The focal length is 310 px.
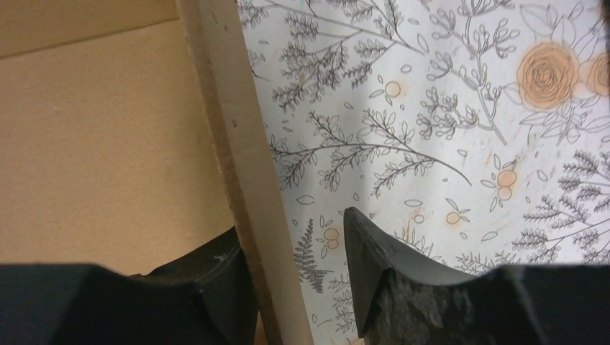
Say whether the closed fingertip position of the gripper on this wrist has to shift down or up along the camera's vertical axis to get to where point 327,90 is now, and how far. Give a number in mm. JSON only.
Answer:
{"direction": "up", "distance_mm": 67}

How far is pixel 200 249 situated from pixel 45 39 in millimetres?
120

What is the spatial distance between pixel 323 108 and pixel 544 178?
5.94 inches

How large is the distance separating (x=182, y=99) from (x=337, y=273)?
5.29 inches

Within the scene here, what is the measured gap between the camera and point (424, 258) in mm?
84

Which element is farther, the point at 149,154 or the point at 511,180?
the point at 511,180

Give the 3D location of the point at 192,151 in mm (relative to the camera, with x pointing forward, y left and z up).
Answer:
(146, 54, 12)

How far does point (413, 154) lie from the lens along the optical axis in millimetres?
188

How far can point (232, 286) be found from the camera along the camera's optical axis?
8.5 cm

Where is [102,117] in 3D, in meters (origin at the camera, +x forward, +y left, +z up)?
(0.139, 0.093, 0.026)

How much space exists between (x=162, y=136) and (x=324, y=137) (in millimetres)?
86

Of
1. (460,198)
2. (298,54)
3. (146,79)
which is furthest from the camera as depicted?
(460,198)

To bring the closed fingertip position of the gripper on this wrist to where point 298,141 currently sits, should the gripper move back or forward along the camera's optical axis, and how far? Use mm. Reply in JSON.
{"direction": "forward", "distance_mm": 32}

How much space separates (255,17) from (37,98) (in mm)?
109

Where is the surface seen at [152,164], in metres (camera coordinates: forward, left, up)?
(0.145, 0.073, 0.005)

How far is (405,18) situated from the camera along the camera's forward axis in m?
0.17

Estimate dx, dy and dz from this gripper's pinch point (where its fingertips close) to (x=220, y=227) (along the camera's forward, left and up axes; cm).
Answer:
(0.7, 4.3, -0.8)

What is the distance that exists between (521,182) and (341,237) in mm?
122

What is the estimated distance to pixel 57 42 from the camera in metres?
0.13

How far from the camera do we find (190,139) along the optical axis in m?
0.14

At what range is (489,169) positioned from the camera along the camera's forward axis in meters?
0.19

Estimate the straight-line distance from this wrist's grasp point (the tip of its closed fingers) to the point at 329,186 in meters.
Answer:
0.04

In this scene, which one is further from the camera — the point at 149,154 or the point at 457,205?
the point at 457,205

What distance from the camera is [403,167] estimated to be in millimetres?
189

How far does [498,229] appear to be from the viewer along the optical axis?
0.20 m

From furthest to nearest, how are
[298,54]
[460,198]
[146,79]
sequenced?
[460,198]
[298,54]
[146,79]

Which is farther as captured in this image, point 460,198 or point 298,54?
point 460,198
